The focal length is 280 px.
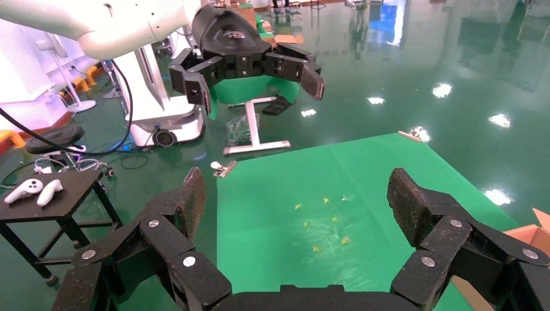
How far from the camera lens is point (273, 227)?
60.6 centimetres

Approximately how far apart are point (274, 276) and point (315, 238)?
116mm

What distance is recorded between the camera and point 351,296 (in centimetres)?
6.9

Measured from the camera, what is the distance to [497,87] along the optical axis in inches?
72.35

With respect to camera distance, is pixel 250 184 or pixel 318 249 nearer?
pixel 318 249

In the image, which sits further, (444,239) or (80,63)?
(80,63)

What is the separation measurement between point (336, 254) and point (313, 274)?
6.3 cm

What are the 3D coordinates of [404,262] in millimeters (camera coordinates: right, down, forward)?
(232, 189, 512)

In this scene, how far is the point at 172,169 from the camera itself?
84.28 inches

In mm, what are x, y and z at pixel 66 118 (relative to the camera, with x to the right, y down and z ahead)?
(-2218, -420, 2955)

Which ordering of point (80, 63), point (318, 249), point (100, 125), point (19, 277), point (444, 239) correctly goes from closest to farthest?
1. point (444, 239)
2. point (318, 249)
3. point (19, 277)
4. point (100, 125)
5. point (80, 63)

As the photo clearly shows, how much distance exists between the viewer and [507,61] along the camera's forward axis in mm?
2131

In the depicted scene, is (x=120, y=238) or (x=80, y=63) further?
(x=80, y=63)

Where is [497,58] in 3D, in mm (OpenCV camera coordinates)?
(1731, -787, 2199)

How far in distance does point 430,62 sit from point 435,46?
34.5cm

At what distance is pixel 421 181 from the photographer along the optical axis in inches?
27.45

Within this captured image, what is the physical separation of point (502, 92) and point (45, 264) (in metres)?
2.688

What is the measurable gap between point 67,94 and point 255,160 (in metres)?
3.554

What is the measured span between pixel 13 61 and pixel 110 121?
3.123 feet

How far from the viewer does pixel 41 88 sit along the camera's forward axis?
9.570ft

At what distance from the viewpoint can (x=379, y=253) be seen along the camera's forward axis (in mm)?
533

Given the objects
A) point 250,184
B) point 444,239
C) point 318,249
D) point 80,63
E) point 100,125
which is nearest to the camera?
point 444,239

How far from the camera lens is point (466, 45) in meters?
2.422
